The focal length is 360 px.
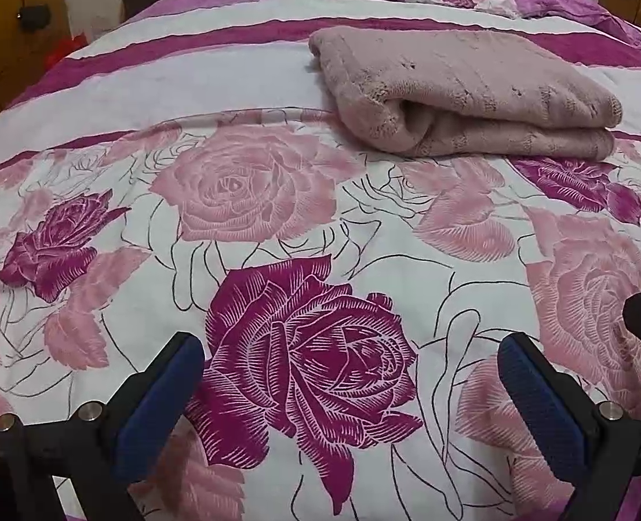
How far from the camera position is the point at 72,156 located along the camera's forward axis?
237 millimetres

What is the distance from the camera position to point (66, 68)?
450 mm

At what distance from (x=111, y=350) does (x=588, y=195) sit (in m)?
0.29

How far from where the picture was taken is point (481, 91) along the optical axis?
0.19 m

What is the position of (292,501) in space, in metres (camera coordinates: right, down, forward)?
(-0.011, 0.080, 0.099)

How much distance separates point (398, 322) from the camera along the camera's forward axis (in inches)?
5.39

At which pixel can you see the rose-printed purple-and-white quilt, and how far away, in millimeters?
[258,250], 164 millimeters

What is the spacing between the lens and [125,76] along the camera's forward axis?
1.141 feet

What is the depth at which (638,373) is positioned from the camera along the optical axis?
0.11m

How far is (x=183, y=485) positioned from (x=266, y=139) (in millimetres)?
198

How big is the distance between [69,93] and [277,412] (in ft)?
1.55

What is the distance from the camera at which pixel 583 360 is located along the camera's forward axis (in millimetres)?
118

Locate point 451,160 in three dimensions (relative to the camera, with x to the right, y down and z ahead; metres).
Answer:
(0.081, -0.062, 0.205)

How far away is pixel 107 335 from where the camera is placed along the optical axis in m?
0.14

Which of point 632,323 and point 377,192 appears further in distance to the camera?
point 377,192

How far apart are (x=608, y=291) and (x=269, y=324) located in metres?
0.16

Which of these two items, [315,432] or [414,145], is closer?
[315,432]

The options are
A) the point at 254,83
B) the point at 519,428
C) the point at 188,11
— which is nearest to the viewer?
the point at 519,428
